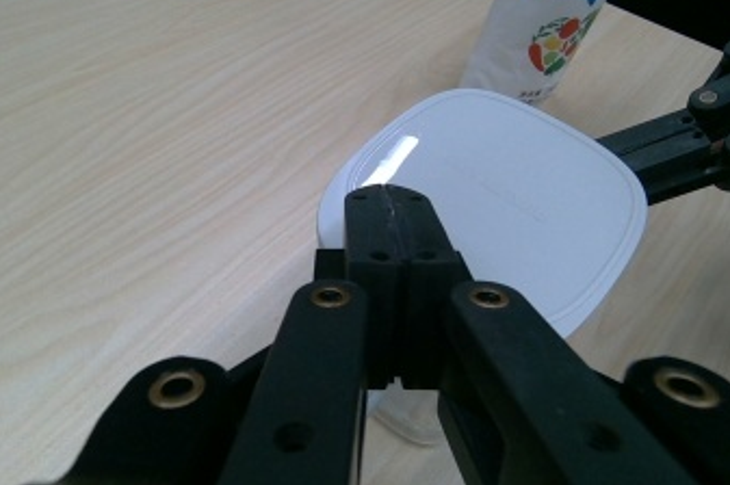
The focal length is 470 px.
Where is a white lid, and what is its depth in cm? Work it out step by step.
Pixel: (538, 198)
Opposite edges: (360, 151), (630, 251)
Apparent size = √((630 - 360)² + (251 - 151)²) = 288 px
True size ≈ 7.3 cm
Distance from the camera = focal length × true size / apparent size = 470 × 7.3 / 288 = 11.9 cm
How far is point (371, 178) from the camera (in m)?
0.13
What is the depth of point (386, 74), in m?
0.35
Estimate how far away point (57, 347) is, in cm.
21.1
